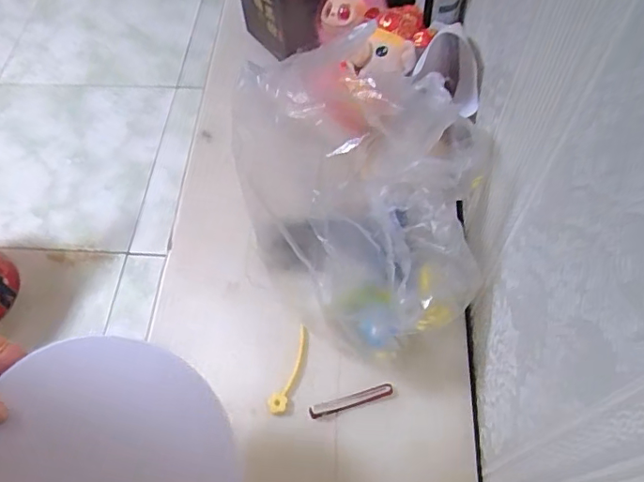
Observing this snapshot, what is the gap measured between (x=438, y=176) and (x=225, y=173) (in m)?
0.294

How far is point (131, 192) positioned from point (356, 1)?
2.549ft

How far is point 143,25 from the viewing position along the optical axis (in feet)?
4.928

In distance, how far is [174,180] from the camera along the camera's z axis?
1.253 m

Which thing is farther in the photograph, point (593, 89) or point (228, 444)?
point (228, 444)

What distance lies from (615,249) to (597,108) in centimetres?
7.6

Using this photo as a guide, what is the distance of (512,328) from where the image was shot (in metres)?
0.403

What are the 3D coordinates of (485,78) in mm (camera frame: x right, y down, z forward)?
(164, -163, 538)

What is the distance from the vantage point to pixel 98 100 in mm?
1392

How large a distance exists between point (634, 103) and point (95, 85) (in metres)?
1.438

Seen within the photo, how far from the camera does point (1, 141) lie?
4.496 feet

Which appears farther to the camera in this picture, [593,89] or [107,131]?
[107,131]

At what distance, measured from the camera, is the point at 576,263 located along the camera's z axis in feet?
0.951

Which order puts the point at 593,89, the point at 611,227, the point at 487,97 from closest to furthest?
the point at 611,227 → the point at 593,89 → the point at 487,97

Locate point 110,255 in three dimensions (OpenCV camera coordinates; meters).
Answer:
(-0.456, 0.031, 1.155)

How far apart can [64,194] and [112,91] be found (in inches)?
12.13

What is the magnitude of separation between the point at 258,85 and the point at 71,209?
100.6 cm

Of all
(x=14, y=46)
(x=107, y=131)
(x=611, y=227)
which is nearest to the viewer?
(x=611, y=227)

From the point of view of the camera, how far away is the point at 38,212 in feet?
4.101

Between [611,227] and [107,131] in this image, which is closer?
[611,227]

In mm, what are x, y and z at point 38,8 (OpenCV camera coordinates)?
(-825, -677, 1562)

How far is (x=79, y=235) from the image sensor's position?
1192mm

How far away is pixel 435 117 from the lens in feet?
1.309
